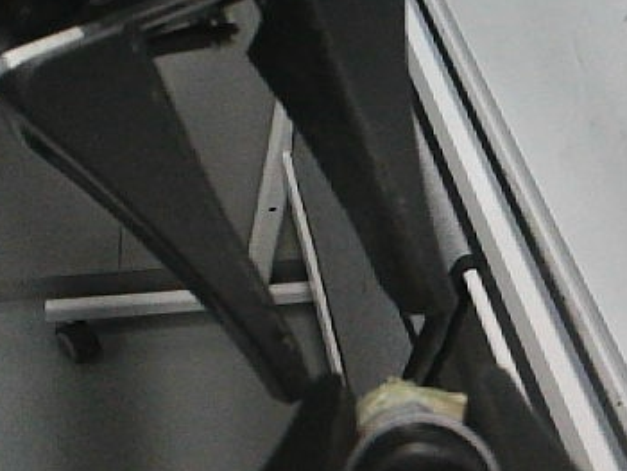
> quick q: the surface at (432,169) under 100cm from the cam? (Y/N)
Y.
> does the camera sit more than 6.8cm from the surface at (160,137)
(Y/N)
Y.
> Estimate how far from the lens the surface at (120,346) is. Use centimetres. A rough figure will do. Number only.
134
